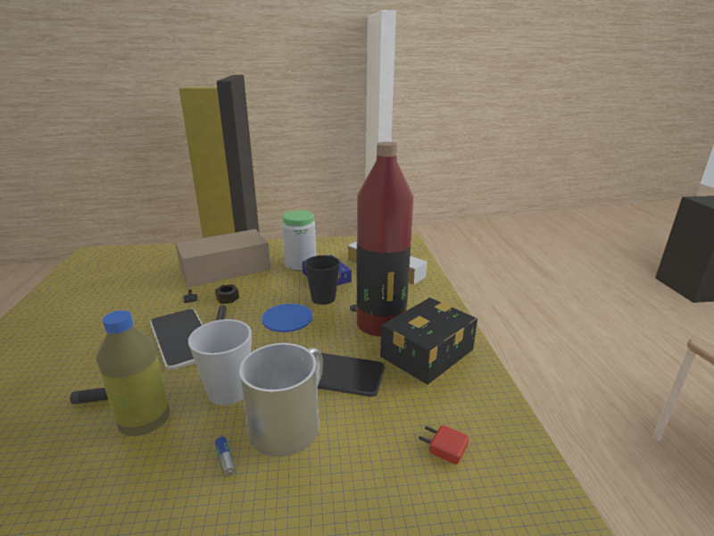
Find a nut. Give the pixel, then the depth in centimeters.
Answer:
[227, 294], 84.1 centimeters

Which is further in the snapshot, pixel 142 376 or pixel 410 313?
pixel 410 313

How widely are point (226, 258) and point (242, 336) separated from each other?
336 millimetres

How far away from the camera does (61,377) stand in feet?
2.16

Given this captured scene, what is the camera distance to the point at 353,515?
18.25 inches

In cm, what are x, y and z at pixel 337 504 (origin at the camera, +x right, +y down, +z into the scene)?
(-2.0, 25.1, 47.5)

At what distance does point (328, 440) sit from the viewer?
1.813 ft

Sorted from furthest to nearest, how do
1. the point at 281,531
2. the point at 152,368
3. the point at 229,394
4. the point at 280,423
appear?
the point at 229,394
the point at 152,368
the point at 280,423
the point at 281,531

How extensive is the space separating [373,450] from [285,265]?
54.3cm

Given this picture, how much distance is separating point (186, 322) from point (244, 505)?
15.02 inches

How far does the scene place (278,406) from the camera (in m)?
0.50

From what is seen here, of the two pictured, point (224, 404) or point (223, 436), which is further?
point (224, 404)

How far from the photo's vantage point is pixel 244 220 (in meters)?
2.03

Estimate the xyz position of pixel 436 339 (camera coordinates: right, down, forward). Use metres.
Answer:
(0.115, 0.103, 0.642)

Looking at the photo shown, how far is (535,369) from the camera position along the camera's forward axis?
7.041 ft

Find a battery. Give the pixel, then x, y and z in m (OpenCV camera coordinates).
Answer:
(225, 456), at (-0.151, 0.217, 0.513)

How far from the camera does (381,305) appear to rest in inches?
28.60

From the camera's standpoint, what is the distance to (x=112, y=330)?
50.9 centimetres

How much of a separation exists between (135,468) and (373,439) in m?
0.28

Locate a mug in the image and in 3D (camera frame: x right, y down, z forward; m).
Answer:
(283, 409), at (-0.082, 0.158, 0.500)

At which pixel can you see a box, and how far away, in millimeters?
(427, 339), 644 millimeters
